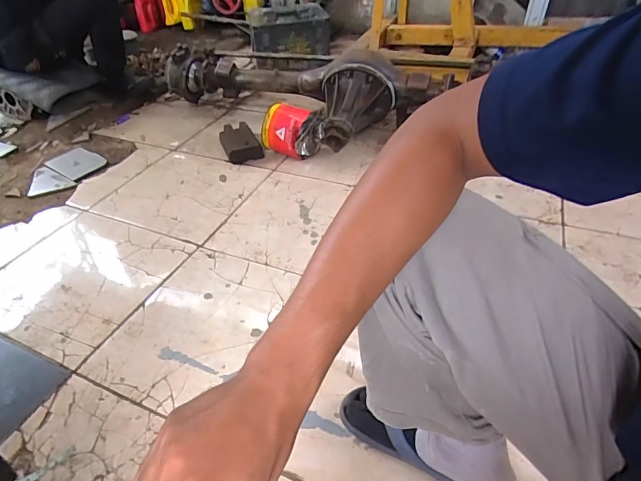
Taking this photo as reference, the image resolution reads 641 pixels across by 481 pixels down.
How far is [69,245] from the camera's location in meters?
1.051

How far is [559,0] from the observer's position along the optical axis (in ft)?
7.111

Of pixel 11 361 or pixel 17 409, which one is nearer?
pixel 17 409

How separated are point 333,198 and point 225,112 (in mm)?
795

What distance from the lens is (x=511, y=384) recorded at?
38.8cm

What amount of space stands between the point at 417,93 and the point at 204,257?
0.954 metres

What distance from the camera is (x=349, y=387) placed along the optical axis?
2.448 ft

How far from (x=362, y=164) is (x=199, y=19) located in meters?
1.701

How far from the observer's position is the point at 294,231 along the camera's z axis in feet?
3.649

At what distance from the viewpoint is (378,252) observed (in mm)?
304

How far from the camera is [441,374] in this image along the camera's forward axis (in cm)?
44.5

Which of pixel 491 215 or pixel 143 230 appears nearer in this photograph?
pixel 491 215

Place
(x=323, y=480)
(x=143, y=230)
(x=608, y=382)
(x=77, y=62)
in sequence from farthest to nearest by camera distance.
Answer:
1. (x=77, y=62)
2. (x=143, y=230)
3. (x=323, y=480)
4. (x=608, y=382)

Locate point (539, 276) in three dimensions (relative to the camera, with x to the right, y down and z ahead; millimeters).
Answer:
(182, 30, 367)

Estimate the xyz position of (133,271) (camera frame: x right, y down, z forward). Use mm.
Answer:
(-448, 74, 987)

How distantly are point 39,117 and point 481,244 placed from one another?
193.3 centimetres

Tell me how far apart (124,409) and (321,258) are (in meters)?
0.607

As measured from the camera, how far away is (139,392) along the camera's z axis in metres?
0.743

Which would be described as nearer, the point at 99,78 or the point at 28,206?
the point at 28,206

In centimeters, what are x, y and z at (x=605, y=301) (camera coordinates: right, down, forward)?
(23.9, 5.1, 37.5)

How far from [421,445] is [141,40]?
101.84 inches

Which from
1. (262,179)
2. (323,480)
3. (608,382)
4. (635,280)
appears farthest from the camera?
(262,179)

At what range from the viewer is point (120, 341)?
82.8 cm
